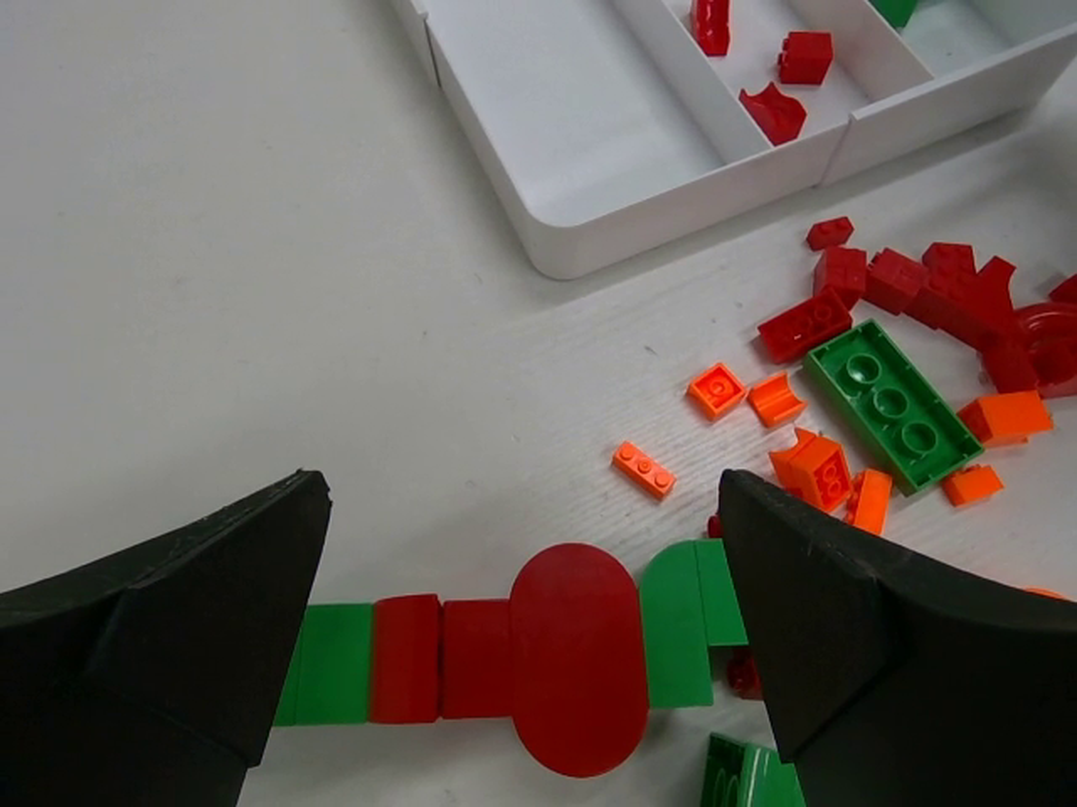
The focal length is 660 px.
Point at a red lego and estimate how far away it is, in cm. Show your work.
Pixel: (805, 58)
Opposite edges: (778, 58), (833, 58)
Apparent size = 833 − 778 = 55 px
True size ≈ 2.5 cm
Depth = focal length × true size / apparent size = 660 × 2.5 / 55 = 30.0 cm
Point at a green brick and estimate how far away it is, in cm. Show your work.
Pixel: (906, 424)
Opposite edges: (837, 339), (947, 475)
Apparent size = √((947 − 837)² + (475 − 339)²) = 175 px
True size ≈ 6.3 cm
Depth = focal length × true size / apparent size = 660 × 6.3 / 175 = 23.8 cm
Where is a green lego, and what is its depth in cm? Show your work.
Pixel: (670, 601)
Opposite edges: (667, 546), (682, 707)
Apparent size = √((682 − 667)² + (707 − 546)²) = 162 px
True size ≈ 4.5 cm
Depth = focal length × true size / apparent size = 660 × 4.5 / 162 = 18.3 cm
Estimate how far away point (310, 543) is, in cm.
14.2
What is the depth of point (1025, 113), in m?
0.307
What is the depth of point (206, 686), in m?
0.099
